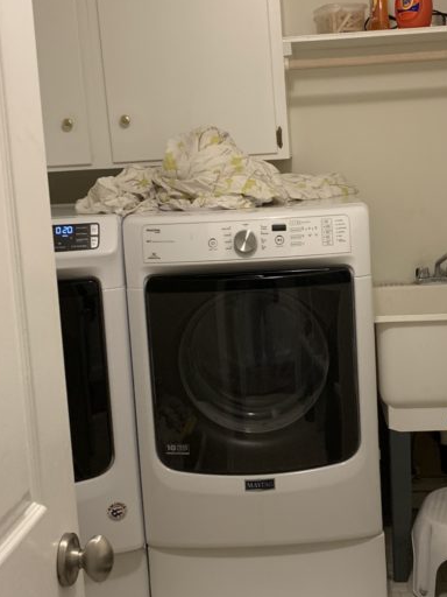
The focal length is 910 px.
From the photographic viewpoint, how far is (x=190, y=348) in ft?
8.19

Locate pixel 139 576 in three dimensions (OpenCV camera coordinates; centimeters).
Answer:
(-24, 79, 263)

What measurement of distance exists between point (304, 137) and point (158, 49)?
1.98 feet

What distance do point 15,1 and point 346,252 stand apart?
58.4 inches

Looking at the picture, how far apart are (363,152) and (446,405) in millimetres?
1032

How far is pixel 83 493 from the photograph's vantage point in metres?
2.53

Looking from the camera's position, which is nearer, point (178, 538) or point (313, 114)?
point (178, 538)

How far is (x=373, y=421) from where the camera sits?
2.48 meters

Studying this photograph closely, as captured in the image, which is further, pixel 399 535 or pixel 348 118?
pixel 348 118

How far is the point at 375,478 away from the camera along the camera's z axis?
2.51 m

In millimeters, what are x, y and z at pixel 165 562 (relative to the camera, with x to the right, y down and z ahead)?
(-161, 745, 2611)

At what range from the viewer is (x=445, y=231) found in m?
3.17

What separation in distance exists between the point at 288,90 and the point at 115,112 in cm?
61

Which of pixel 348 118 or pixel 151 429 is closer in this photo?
pixel 151 429

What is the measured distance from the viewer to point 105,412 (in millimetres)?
2520

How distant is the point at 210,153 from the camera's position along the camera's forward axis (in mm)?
2593

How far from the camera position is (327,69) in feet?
10.2

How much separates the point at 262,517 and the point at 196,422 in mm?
316

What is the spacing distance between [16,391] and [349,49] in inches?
93.9

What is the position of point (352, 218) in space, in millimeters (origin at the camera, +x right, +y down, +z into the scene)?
(337, -209, 2376)

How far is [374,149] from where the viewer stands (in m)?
3.15
